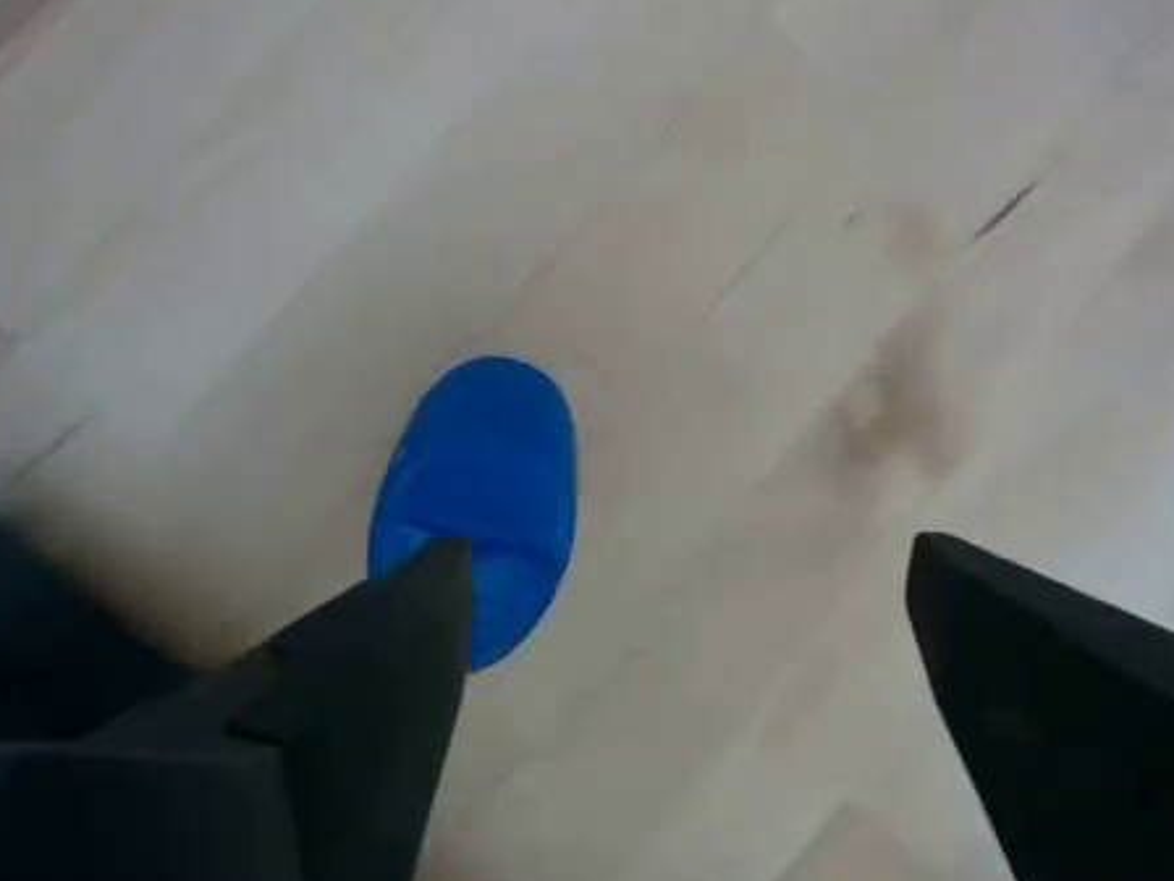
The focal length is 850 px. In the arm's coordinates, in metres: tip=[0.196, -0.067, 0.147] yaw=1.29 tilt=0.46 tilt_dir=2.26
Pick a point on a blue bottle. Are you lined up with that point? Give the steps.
Blue bottle: pixel (480, 499)
Where the gripper would land: (557, 528)
Offset right in the image ≈ -0.017 m
Offset up in the image ≈ 0.007 m
Image right, in the arm's axes = (cos(yaw), sin(yaw)) = (cos(1.29), sin(1.29)) = (0.277, 0.961)
Image up, in the arm's axes = (-sin(yaw), cos(yaw)) = (-0.961, 0.277)
Move = offset right · image right + offset up · image up = -0.017 · (0.277, 0.961) + 0.007 · (-0.961, 0.277) = (-0.011, -0.014) m
New position = tip + move = (0.196, -0.067) + (-0.011, -0.014) = (0.185, -0.081) m
Length of the move = √((-0.011)² + (-0.014)²) = 0.018 m
Lined up (within 0.02 m)? 0.018 < 0.02, so yes
